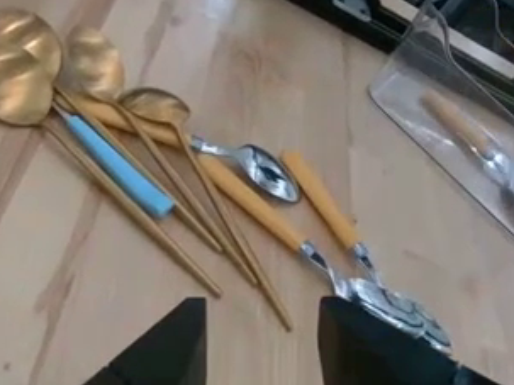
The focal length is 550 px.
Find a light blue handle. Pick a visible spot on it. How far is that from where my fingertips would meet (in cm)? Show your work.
Where the fingertips would meet: pixel (263, 315), depth: about 10.9 cm
Light blue handle: pixel (143, 192), depth: about 33.9 cm
Ahead = object depth - fingertip depth = 33.9 - 10.9 = 23.0 cm
Right of the fingertips: about -5.1 cm
Down from the fingertips: about -3.7 cm
Total distance = sqrt(ahead^2 + right^2 + down^2) = sqrt(23.0^2 + (-5.1)^2 + (-3.7)^2) = 23.8 cm
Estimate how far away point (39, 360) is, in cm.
25.8
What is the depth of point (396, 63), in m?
0.53
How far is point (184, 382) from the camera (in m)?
0.07
